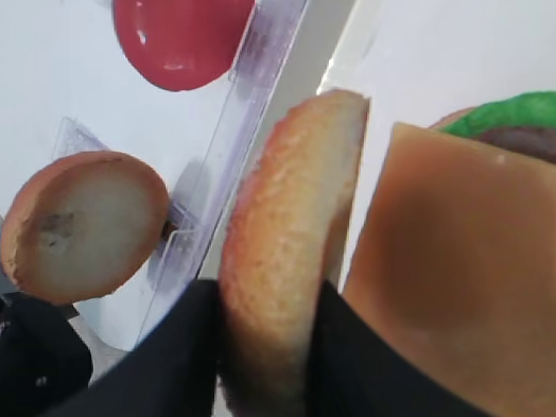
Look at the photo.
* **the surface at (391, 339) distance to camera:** 0.180 m
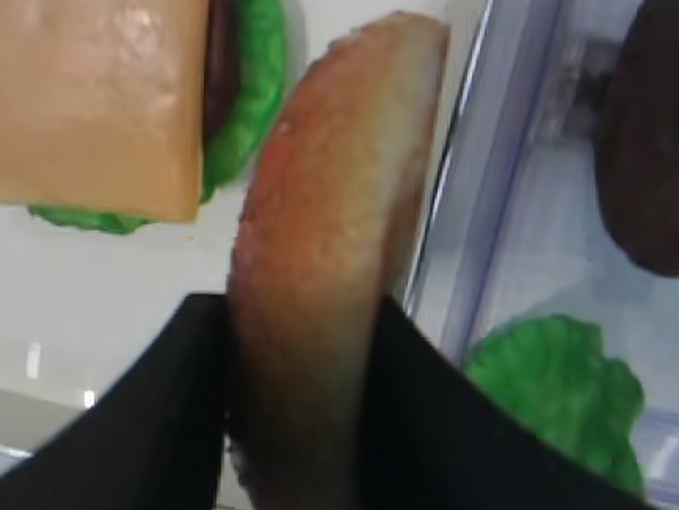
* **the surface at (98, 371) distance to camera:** 0.296 m
